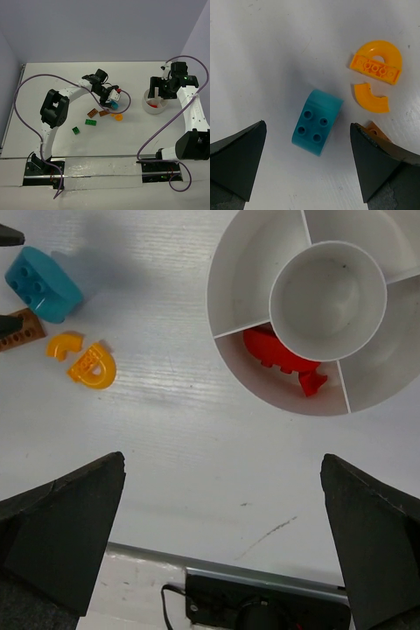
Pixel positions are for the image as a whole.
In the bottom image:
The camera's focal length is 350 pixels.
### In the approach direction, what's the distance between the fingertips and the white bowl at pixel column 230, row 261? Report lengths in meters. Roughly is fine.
Close to 0.16 meters.

